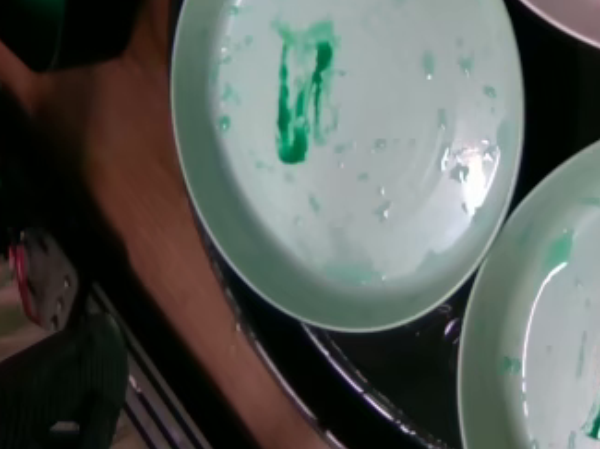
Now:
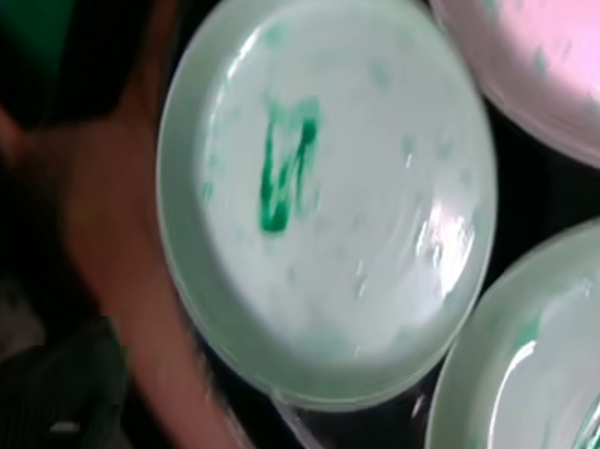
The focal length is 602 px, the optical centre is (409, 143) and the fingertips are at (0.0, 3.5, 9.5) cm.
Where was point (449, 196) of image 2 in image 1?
[474, 110]
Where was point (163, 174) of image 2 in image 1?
[178, 109]
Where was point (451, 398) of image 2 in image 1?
[482, 319]
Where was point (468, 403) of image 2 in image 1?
[499, 323]
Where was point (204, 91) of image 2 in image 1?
[213, 21]
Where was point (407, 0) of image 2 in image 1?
out of view
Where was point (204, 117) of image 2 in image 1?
[215, 48]
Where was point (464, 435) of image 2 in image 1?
[496, 355]
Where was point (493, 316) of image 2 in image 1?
[523, 233]
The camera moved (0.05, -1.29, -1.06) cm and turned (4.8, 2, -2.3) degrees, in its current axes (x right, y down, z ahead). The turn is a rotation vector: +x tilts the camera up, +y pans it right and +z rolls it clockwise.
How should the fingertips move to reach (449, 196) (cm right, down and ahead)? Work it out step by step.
Same point in image 1: (474, 110)
Lens distortion: small
Corrected for the turn = (474, 110) rotated by (-4.8, -2, 2.3) degrees = (453, 163)
Shift in y = 163 - 196 = -33 px
Pixels from centre = 163 - 143 = 20 px
Depth = (focal length * move down - pixels from centre * move ahead) / shift = (602 * (-1.29) - 20 * (-1.06)) / (-33) = (-776.58 - (-21.2)) / (-33) = -755.38 / (-33) = 22.9 cm
Right of the camera = (x - centre x) * depth / focal length = (449 - 409) * 22.9 / 602 = 1.5 cm
Down from the camera = (y - centre y) * depth / focal length = (196 - 143) * 22.9 / 602 = 2.0 cm
From the fingertips = (right, down, depth) - fingertips = (1.5, 2.0, 22.9) - (0.0, 3.5, 9.5) = (1.5, -1.5, 13.4) cm
Between the fingers? no
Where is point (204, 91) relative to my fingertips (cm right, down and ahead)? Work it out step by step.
Same point in image 1: (213, 21)
Lens distortion: small
Corrected for the turn = (213, 21) rotated by (-4.8, -2, 2.3) degrees = (196, 63)
Shift in y = 63 - 91 = -28 px
Pixels from centre = 63 - 143 = -80 px
Depth = (focal length * move down - pixels from centre * move ahead) / shift = (602 * (-1.29) - (-80) * (-1.06)) / (-28) = (-776.58 - 84.8) / (-28) = -861.38 / (-28) = 30.8 cm
Right of the camera = (x - centre x) * depth / focal length = (204 - 409) * 30.8 / 602 = -10.5 cm
Down from the camera = (y - centre y) * depth / focal length = (91 - 143) * 30.8 / 602 = -2.7 cm
From the fingertips = (right, down, depth) - fingertips = (-10.5, -2.7, 30.8) - (0.0, 3.5, 9.5) = (-10.5, -6.2, 21.3) cm
Between the fingers? no
